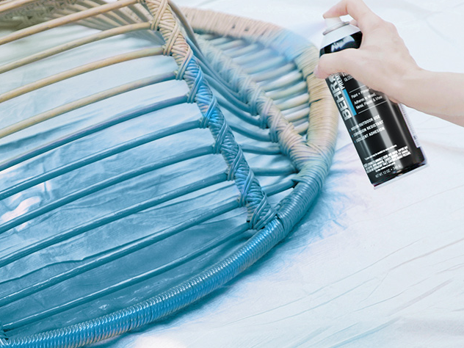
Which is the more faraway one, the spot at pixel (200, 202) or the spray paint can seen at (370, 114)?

the spot at pixel (200, 202)

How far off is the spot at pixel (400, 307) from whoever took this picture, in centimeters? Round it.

120 cm

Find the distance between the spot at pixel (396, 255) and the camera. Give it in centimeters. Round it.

128 cm

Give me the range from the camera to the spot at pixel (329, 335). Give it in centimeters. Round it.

117 cm

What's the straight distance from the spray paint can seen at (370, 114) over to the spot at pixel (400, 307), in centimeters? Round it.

25 cm

